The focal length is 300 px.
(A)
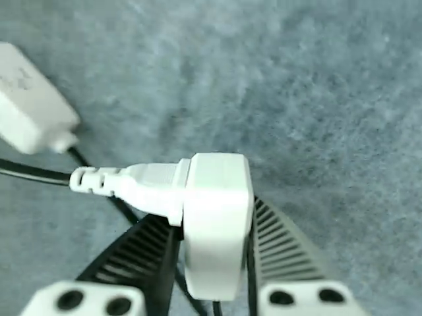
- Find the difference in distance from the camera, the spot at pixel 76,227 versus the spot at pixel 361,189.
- 1.3 inches
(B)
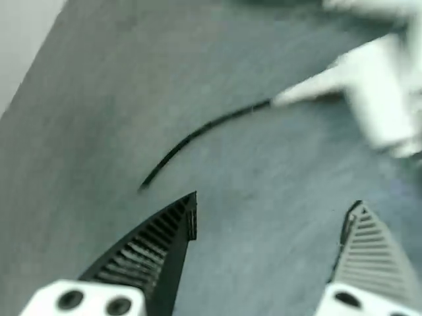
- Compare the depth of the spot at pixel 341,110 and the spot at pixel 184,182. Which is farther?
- the spot at pixel 184,182
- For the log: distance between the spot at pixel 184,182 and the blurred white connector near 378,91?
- 5.0 inches
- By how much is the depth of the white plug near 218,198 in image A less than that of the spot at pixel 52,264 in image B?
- 6.5 inches
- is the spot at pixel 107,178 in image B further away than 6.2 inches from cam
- yes
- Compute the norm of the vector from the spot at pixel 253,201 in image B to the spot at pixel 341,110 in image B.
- 3.0 inches
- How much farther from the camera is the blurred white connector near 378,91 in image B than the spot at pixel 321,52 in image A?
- 1.3 inches
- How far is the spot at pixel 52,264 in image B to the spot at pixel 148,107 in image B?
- 6.4 inches
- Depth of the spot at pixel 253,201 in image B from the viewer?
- 7.5 inches
